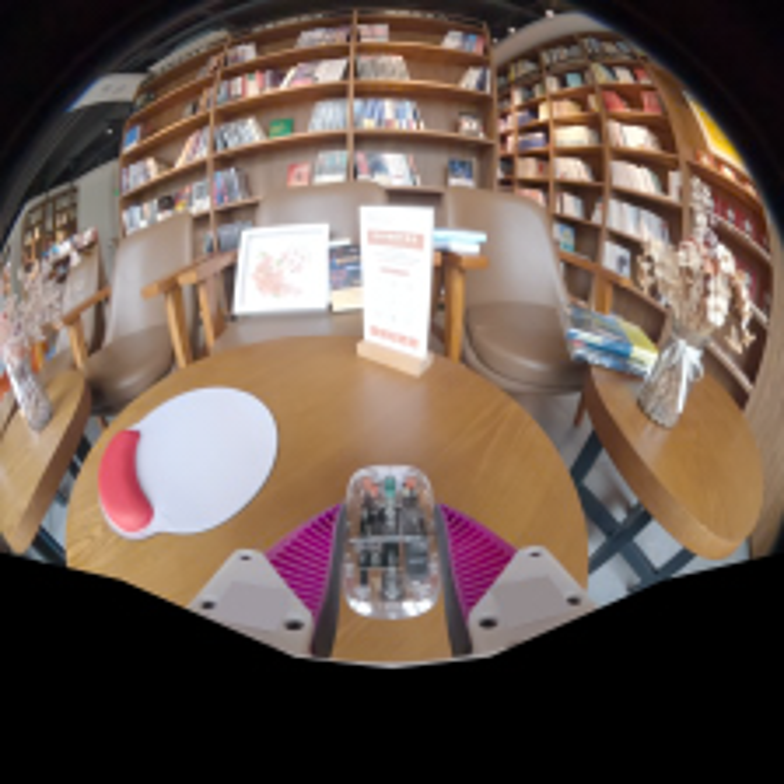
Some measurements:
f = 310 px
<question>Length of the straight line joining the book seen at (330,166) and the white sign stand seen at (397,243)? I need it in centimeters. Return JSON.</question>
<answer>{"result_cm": 161.4}</answer>
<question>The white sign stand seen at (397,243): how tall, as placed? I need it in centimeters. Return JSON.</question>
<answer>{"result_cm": 21.3}</answer>
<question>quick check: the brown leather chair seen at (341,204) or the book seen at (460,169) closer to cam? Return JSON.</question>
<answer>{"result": "brown leather chair"}</answer>
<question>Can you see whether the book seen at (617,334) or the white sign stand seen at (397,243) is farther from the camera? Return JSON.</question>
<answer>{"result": "book"}</answer>
